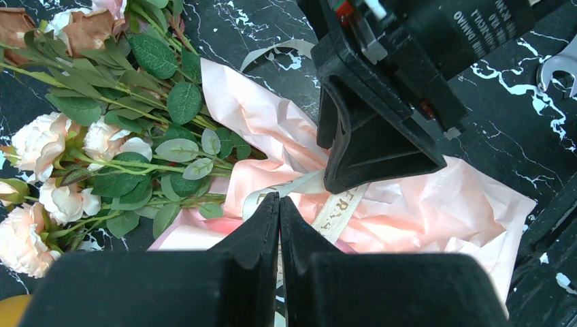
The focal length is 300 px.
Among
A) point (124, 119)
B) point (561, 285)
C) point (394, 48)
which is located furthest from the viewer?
point (561, 285)

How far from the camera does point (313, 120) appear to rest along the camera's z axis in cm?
33.4

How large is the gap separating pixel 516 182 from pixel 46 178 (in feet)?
1.543

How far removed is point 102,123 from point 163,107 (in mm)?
58

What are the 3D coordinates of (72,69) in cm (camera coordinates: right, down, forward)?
(-18.8, -8.7, 26.0)

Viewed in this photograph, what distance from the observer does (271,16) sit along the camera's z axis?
0.344 m

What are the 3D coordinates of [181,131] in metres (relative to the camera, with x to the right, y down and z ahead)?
(-0.101, -0.034, 0.290)

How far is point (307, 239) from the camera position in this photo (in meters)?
0.089

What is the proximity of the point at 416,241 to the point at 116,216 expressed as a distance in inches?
12.23

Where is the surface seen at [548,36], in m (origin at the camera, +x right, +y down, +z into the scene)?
(0.304, -0.149, 0.334)

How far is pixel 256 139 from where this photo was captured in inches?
9.17

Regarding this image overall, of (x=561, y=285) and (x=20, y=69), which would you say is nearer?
(x=20, y=69)

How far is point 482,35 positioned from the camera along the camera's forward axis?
123 millimetres

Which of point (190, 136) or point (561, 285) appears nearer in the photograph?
point (190, 136)

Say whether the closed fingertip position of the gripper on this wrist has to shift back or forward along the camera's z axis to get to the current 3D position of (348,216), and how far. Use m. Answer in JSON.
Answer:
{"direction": "forward", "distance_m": 0.070}

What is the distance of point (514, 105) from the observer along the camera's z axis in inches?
12.97

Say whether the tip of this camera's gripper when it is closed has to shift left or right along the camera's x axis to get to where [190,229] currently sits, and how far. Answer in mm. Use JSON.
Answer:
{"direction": "left", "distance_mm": 82}

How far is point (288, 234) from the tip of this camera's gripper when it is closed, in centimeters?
5.7

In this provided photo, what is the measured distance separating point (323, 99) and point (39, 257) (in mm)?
302

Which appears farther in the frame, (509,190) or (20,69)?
(509,190)

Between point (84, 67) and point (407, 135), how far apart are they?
279 mm

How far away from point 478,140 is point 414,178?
0.113 meters

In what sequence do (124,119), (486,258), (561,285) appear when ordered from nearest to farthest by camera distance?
(486,258), (124,119), (561,285)

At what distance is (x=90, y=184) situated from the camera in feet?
0.998

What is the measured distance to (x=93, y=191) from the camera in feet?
0.972

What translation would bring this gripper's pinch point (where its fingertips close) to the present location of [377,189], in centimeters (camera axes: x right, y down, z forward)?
(8.7, 0.3, 11.3)

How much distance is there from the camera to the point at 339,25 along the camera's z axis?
0.113 meters
